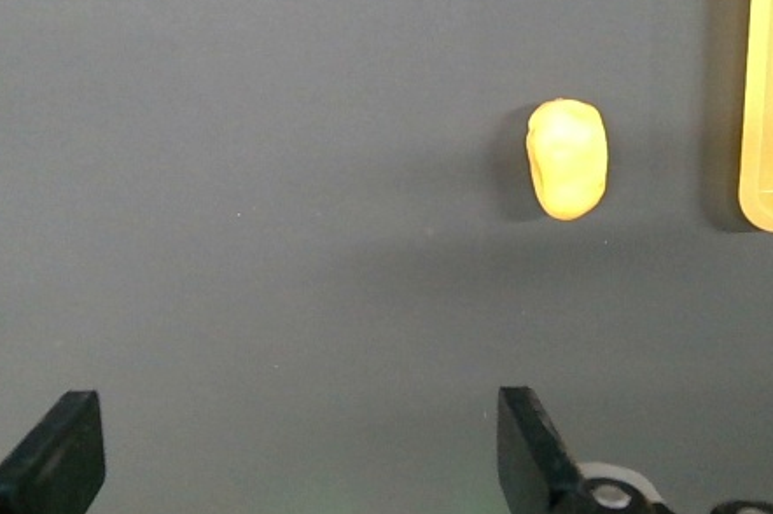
What would you say the width of the potato at (567, 156) is? Reply in plain English. -> The estimated width of the potato at (567, 156) is 5.7 centimetres.
I need the length of the potato at (567, 156). Reply in plain English. -> The physical length of the potato at (567, 156) comes to roughly 9.0 centimetres.
